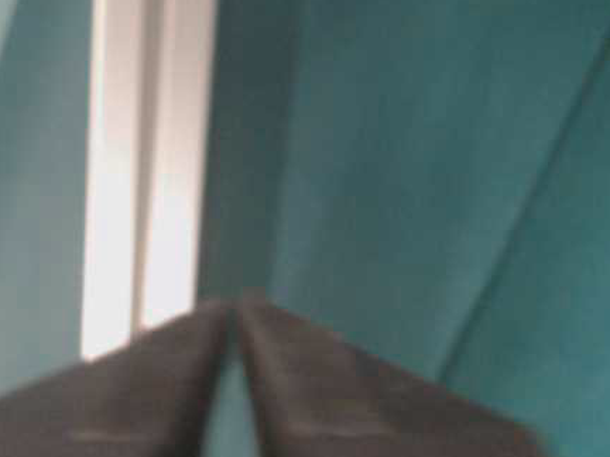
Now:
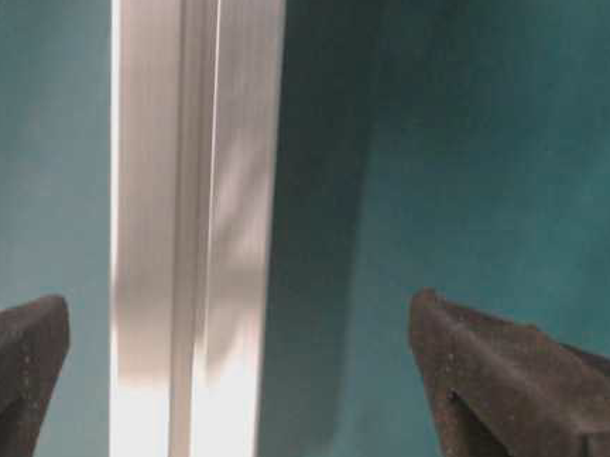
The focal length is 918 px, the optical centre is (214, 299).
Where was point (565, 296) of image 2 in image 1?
[441, 238]
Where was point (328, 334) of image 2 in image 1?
[259, 261]
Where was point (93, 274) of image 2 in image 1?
[81, 206]
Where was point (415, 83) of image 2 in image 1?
[327, 70]
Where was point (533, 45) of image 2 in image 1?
[415, 44]
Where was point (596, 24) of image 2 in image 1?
[462, 30]
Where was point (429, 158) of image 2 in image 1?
[337, 127]
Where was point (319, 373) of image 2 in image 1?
[252, 291]
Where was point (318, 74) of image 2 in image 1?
[254, 59]
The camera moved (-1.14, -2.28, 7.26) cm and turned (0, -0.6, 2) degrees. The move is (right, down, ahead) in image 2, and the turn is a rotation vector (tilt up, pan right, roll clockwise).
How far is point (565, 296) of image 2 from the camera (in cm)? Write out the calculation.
Same point in image 1: (441, 238)
Lens distortion: small
Corrected for the turn = (441, 238) rotated by (0, 0.6, -2) degrees = (449, 230)
Shift in x = 449 - 565 = -116 px
Pixels from centre = 449 - 214 = 235 px
Depth = (focal length * move right - pixels from centre * move ahead) / shift = (918 * (-1.14) - 235 * 7.26) / (-116) = (-1046.52 - 1706.1) / (-116) = -2752.62 / (-116) = 23.7 cm
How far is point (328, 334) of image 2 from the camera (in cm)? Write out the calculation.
Same point in image 1: (259, 261)
Lens distortion: small
Corrected for the turn = (259, 261) rotated by (0, 0.6, -2) degrees = (267, 259)
Shift in y = 259 - 334 = -75 px
Pixels from centre = 259 - 299 = -40 px
Depth = (focal length * move down - pixels from centre * move ahead) / shift = (918 * (-2.28) - (-40) * 7.26) / (-75) = (-2093.04 - (-290.4)) / (-75) = -1802.64 / (-75) = 24.0 cm
